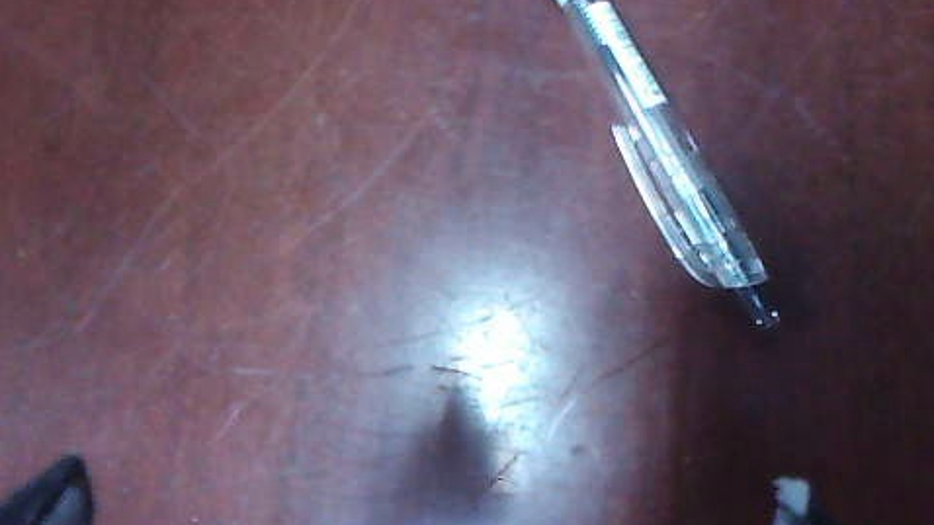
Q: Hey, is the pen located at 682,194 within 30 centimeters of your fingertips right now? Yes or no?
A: Yes
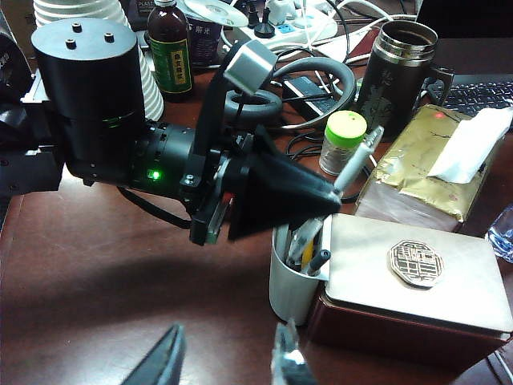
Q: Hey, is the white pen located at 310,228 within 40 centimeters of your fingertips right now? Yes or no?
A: Yes
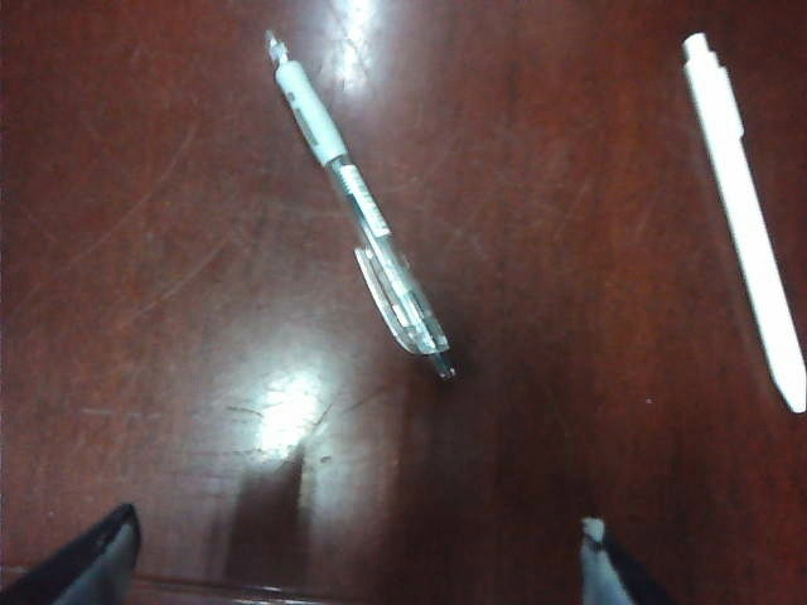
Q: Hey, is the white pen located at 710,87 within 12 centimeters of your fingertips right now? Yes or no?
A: No
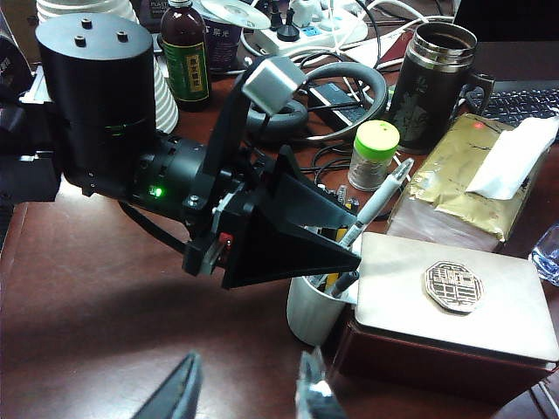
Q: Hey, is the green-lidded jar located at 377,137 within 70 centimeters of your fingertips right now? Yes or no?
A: Yes
